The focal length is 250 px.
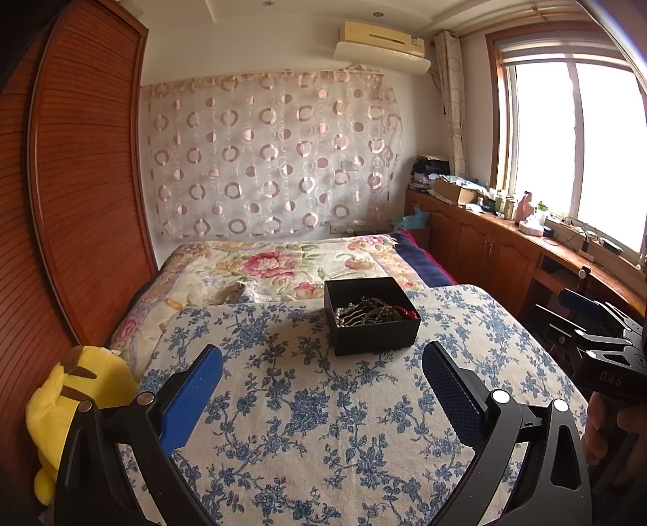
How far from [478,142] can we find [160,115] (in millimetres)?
2779

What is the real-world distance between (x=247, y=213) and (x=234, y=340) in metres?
1.89

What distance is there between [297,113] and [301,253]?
4.228ft

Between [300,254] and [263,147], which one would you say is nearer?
[300,254]

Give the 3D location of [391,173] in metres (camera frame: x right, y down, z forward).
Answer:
(0.635, -0.950, 2.134)

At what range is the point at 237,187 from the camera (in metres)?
1.95

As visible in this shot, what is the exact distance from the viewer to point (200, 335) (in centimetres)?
38.2

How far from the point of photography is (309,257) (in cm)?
134.3

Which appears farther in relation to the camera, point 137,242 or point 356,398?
point 137,242

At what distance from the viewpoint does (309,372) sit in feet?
1.07

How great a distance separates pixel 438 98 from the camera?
1.86m

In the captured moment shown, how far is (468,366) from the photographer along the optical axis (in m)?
0.32

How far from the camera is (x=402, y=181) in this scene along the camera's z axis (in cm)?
222.0

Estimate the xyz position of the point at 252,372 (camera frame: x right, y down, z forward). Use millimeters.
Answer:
(-100, 136, 322)

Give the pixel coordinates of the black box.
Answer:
[372, 319]

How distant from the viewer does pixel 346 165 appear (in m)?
2.05

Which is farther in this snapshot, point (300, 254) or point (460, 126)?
point (460, 126)

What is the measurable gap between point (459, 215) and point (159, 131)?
2541mm
